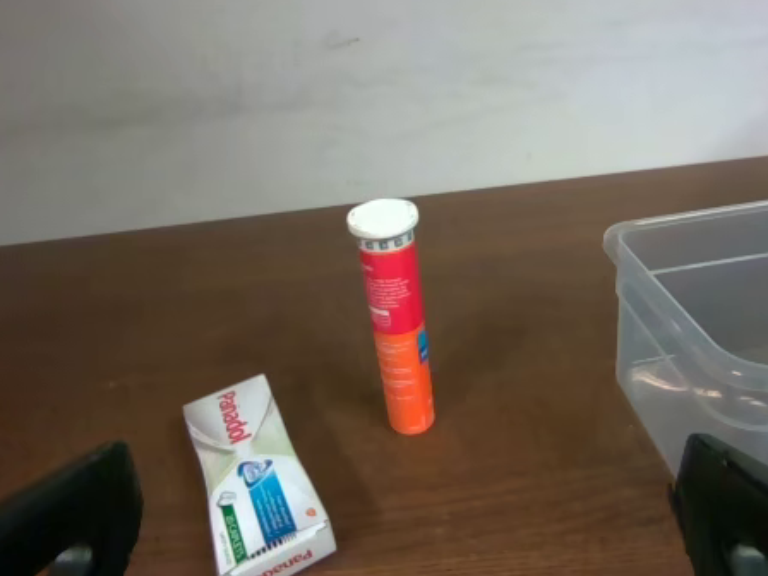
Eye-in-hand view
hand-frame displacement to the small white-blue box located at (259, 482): 7 centimetres to the left / 14 centimetres down / 12 centimetres forward.
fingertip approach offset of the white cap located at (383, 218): 18 centimetres.
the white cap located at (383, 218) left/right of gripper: Left.
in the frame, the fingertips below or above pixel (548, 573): Above.
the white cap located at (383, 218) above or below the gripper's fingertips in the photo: Above.
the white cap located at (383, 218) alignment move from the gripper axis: 1 centimetre to the left / 2 centimetres down.
